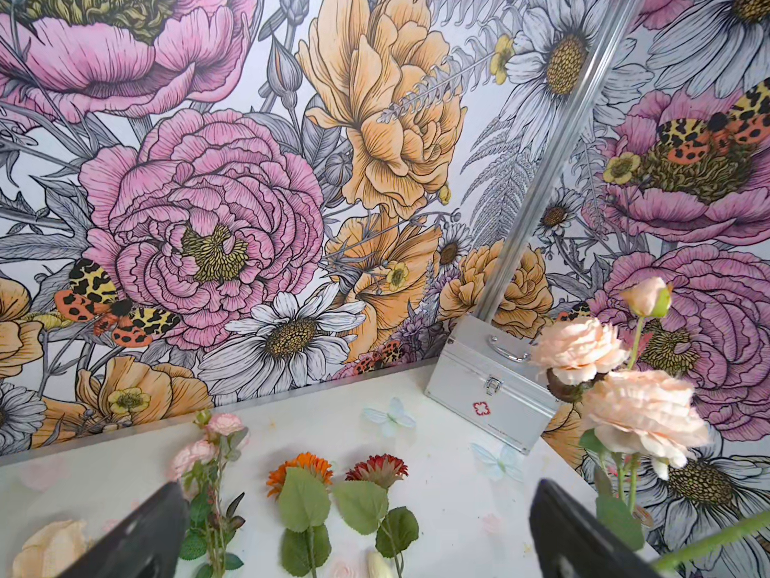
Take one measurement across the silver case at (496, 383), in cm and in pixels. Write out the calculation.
Actual size ≈ 21.7 cm
Edges: (473, 423), (523, 340)
Size in the image = √((523 - 473)² + (423 - 340)²) = 97 px
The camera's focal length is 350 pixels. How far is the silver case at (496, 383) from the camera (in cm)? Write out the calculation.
Distance from the camera = focal length · actual size / size in the image = 350 · 21.7 / 97 = 78.3 cm
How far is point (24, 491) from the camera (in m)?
0.480
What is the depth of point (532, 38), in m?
0.641
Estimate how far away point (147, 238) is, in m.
0.478
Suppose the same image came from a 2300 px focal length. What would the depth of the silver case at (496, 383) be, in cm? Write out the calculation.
Distance from the camera = focal length · actual size / size in the image = 2300 · 21.7 / 97 = 514.5 cm
